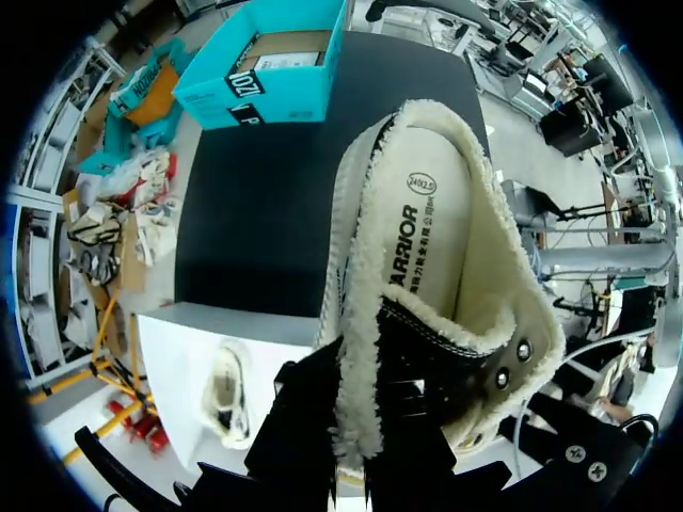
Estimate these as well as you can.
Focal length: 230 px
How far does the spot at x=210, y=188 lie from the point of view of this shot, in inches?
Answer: about 14.8 inches
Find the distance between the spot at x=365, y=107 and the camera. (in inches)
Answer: about 15.9 inches
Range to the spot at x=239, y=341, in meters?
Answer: about 0.245 meters
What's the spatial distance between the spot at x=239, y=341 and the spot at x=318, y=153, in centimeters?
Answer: about 35.2 centimeters
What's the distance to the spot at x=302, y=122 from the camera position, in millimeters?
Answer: about 393 millimeters
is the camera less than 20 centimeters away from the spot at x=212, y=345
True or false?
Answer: false
